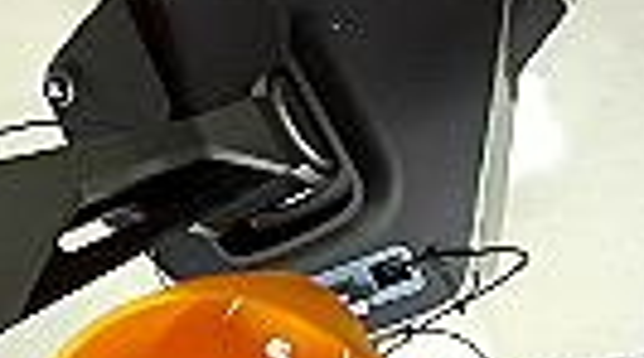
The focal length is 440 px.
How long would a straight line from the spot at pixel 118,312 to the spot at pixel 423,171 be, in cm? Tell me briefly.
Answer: ~34.3 cm
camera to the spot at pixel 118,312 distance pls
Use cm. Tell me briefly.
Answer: 12.8 cm.
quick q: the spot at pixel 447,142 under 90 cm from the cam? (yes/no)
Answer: Yes
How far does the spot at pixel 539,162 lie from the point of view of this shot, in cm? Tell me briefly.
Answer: The depth is 67.9 cm.
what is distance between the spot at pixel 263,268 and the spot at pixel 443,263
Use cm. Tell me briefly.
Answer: I'd say 21.3 cm.
